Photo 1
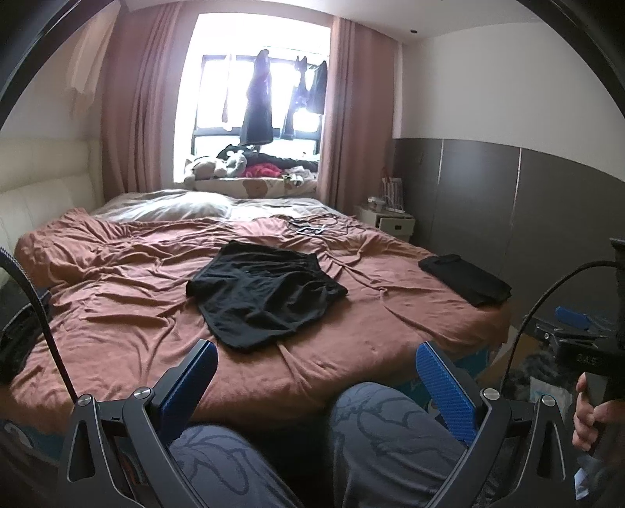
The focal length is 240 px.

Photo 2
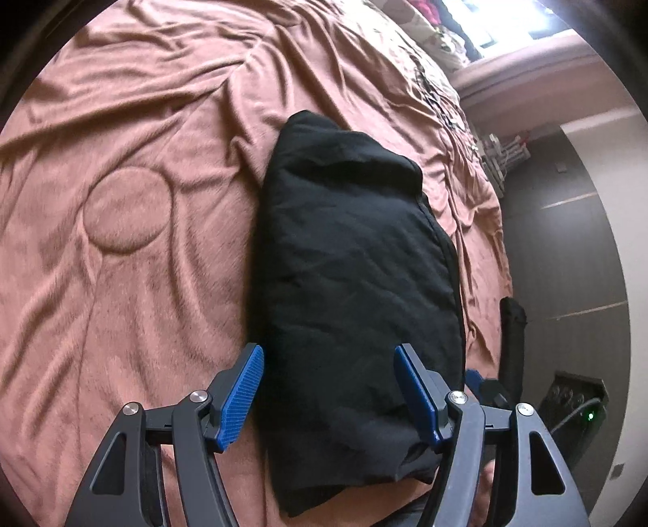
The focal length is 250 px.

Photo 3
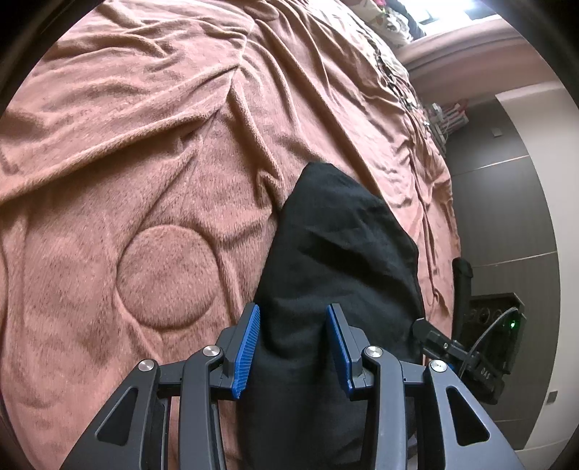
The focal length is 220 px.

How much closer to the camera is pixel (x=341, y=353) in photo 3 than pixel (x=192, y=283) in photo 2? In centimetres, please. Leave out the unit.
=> 3.6
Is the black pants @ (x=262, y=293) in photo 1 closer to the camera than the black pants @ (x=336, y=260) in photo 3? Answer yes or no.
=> No.
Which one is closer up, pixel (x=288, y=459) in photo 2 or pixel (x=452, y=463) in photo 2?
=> pixel (x=452, y=463) in photo 2
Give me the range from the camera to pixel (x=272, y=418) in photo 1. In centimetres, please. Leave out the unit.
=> 28.3
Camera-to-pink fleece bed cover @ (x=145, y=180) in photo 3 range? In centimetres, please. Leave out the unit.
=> 9.0
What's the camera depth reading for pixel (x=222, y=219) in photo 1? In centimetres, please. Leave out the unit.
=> 117.5
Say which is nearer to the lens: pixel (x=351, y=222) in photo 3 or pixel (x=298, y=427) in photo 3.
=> pixel (x=298, y=427) in photo 3
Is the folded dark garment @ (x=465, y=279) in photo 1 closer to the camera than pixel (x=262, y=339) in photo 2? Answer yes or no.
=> No.
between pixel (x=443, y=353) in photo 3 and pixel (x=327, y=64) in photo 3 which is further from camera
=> pixel (x=327, y=64) in photo 3
